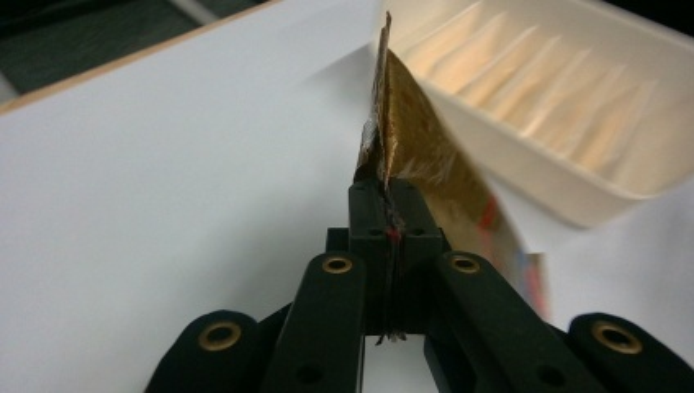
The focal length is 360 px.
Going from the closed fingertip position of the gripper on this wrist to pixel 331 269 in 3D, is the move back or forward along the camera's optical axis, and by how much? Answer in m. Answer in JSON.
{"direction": "back", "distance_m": 0.042}

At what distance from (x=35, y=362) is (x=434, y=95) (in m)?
0.279

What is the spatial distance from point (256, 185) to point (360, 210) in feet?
0.568

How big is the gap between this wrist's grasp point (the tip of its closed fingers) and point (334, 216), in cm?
13.1

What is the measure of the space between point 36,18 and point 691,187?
1.922 m

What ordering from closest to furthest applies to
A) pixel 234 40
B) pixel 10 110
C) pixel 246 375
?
pixel 246 375
pixel 10 110
pixel 234 40

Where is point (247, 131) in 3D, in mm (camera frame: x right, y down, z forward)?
(-78, -51, 281)

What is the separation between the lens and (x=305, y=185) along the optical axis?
256 mm

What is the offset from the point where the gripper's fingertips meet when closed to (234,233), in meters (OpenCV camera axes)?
(-0.081, 0.016, 0.113)

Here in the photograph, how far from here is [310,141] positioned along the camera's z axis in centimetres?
28.2

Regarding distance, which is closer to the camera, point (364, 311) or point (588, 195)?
point (364, 311)

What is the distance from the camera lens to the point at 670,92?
0.272 metres

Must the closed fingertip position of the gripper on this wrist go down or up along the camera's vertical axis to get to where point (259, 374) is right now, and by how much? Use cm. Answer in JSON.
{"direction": "down", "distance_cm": 2.1}

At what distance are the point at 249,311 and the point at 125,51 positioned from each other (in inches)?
57.91

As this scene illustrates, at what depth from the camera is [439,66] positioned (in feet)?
0.890

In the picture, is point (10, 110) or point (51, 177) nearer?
point (51, 177)

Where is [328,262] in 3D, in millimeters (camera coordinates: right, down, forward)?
(-4, 14, 74)

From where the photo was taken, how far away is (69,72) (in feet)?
3.941

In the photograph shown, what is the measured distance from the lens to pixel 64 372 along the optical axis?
0.562ft

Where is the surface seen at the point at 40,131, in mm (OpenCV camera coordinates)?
(-223, -47, 256)

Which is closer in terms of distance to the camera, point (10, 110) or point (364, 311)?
point (364, 311)

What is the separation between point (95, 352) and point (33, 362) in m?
0.027

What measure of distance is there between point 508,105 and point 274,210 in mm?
181

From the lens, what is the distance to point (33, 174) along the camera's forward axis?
0.234 metres

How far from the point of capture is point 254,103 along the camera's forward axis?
300 mm

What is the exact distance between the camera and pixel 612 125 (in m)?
0.273

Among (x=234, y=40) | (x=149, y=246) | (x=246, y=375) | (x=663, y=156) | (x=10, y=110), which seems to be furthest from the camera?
(x=234, y=40)
